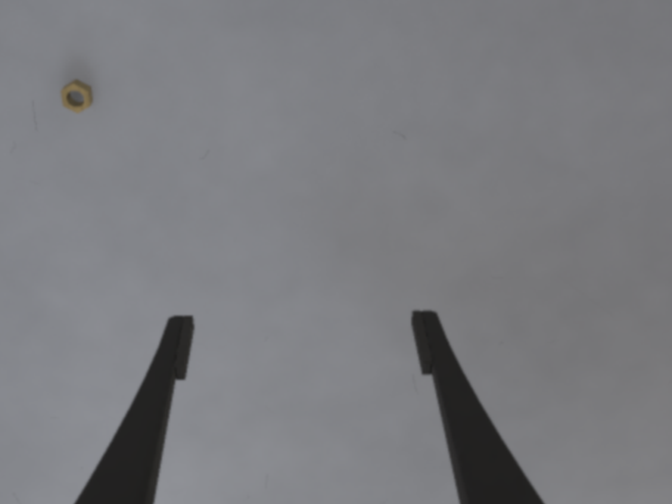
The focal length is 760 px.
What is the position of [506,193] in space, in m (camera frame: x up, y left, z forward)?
(0.023, -0.065, 0.297)

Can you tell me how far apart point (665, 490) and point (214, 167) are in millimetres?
286

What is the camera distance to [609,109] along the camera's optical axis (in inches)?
11.01

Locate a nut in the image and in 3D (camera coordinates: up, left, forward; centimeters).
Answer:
(74, 103), at (5.3, 9.3, 26.4)

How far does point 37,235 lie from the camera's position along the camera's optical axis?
0.30 meters

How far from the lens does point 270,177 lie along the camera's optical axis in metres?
0.29

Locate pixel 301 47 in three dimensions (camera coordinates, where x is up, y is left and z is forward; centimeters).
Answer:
(7.0, 1.2, 26.1)

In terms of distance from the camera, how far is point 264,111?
27.3 cm

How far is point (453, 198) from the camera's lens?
29.7 centimetres

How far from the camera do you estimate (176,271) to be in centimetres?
30.9

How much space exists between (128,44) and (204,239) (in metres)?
0.08

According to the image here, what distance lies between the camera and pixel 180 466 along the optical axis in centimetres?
37.3

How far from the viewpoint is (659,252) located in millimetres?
315
